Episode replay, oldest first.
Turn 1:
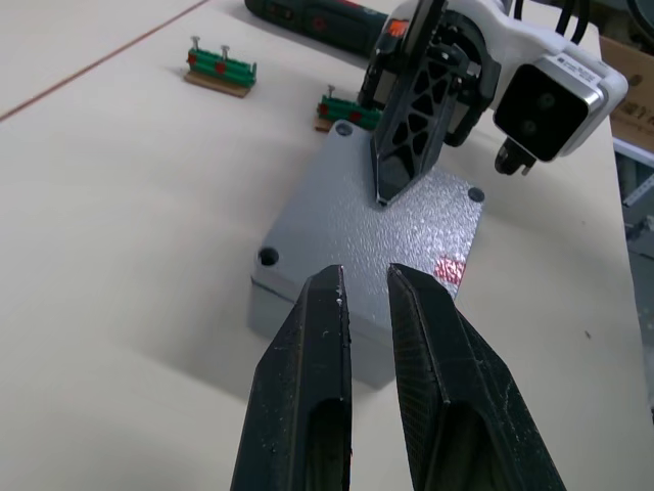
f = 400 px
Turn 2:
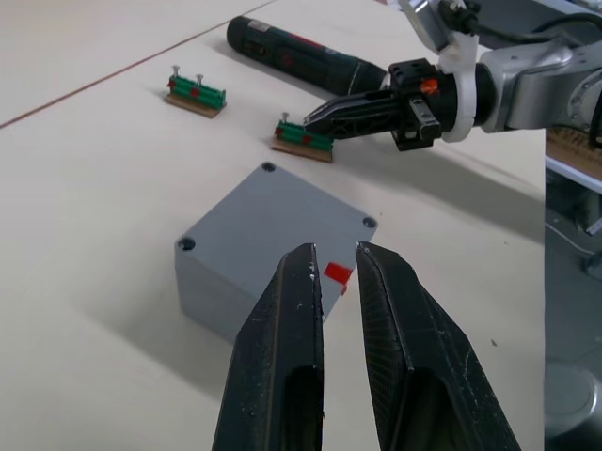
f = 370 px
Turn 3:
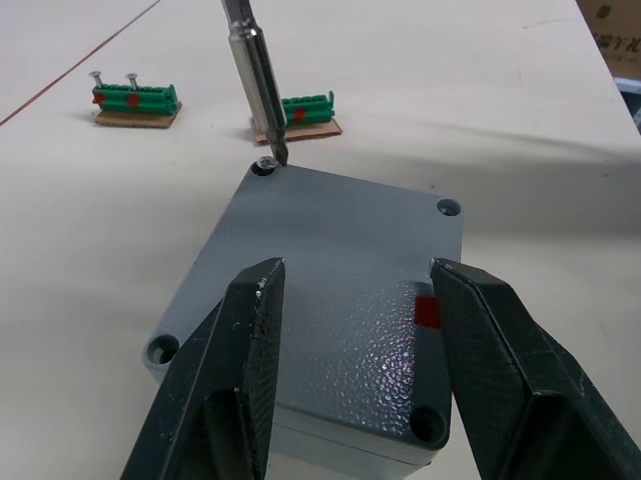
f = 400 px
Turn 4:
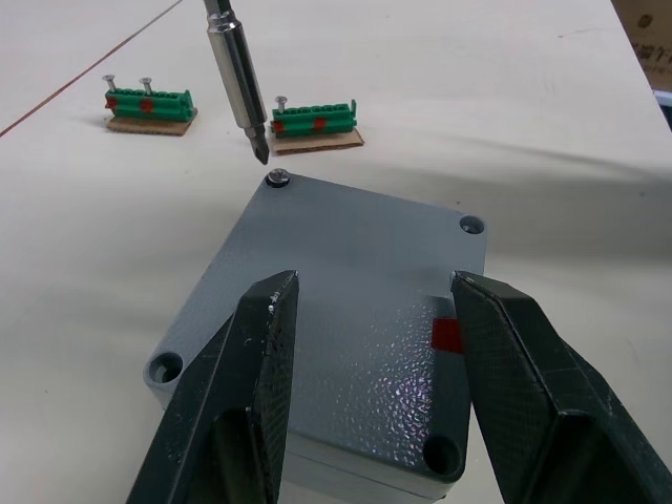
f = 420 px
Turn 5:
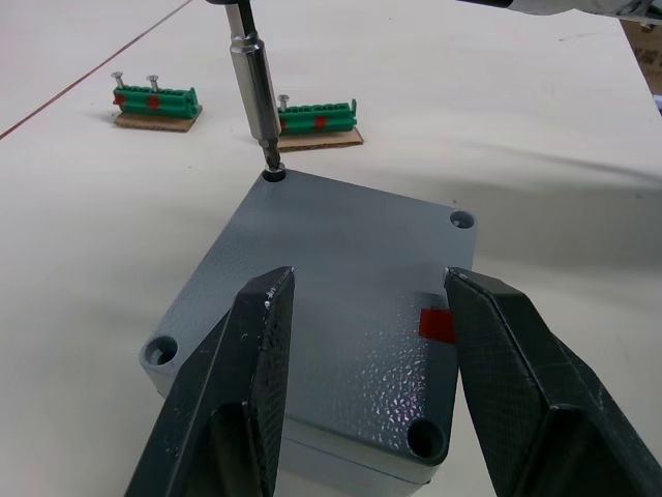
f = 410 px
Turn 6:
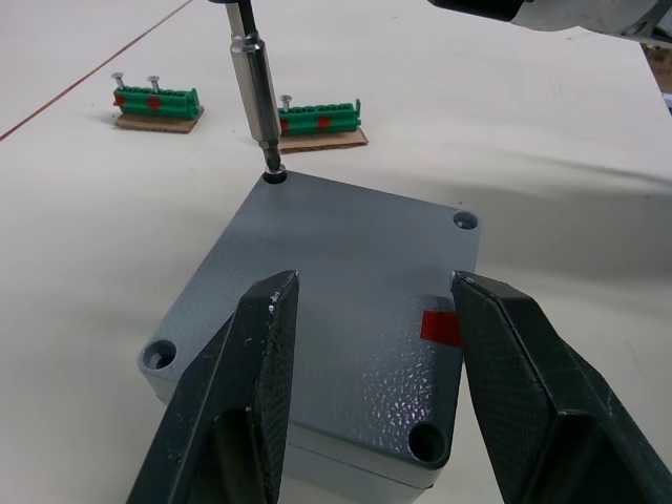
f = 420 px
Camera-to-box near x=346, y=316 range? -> The camera is separated from the box near x=346, y=316 by 101 mm.
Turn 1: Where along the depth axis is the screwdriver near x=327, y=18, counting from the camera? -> The depth at the screwdriver near x=327, y=18 is 328 mm.
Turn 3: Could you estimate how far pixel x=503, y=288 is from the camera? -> The camera is separated from pixel x=503, y=288 by 75 mm.
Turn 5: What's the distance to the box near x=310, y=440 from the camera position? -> The box near x=310, y=440 is at a depth of 91 mm.
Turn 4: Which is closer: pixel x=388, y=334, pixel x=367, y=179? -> Measured from the camera, the closer of pixel x=388, y=334 and pixel x=367, y=179 is pixel x=388, y=334.
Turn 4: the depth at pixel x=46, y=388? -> Pixel x=46, y=388 appears at a camera distance of 140 mm.
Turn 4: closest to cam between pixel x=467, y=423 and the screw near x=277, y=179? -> Measured from the camera, the closer of pixel x=467, y=423 and the screw near x=277, y=179 is pixel x=467, y=423.
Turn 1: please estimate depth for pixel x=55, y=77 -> The camera sees pixel x=55, y=77 at a depth of 255 mm.
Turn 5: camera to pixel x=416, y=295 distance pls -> Relative to the camera, pixel x=416, y=295 sits at a depth of 106 mm.
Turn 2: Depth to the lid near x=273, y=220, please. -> Looking through the camera, the lid near x=273, y=220 is about 176 mm away.
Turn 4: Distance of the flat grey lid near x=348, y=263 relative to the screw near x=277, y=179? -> In the real scene, the screw near x=277, y=179 and the flat grey lid near x=348, y=263 are separated by 38 mm, point to point.
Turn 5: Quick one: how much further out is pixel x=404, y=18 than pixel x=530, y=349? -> Taking pixel x=530, y=349 as the reference, pixel x=404, y=18 is farther away by 290 mm.
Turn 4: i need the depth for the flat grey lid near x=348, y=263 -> The depth at the flat grey lid near x=348, y=263 is 111 mm.
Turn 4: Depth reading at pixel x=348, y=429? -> Looking through the camera, pixel x=348, y=429 is about 83 mm away.
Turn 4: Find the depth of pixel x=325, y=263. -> The range from the camera to pixel x=325, y=263 is 111 mm.
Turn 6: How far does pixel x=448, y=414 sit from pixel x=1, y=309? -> Going straight from pixel x=1, y=309 to pixel x=448, y=414 covers 171 mm.
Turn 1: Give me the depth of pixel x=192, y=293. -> The camera's distance to pixel x=192, y=293 comes out to 185 mm.
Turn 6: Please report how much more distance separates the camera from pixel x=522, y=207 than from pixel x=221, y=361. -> The distance from the camera to pixel x=522, y=207 exceeds that to pixel x=221, y=361 by 149 mm.
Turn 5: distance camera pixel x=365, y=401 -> Looking through the camera, pixel x=365, y=401 is about 87 mm away.
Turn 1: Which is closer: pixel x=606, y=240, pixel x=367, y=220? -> Of pixel x=606, y=240 and pixel x=367, y=220, the one in front from the camera's view is pixel x=367, y=220.
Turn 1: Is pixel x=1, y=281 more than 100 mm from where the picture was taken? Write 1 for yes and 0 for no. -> 1
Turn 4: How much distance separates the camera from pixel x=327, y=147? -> The distance between the lens and pixel x=327, y=147 is 231 mm.
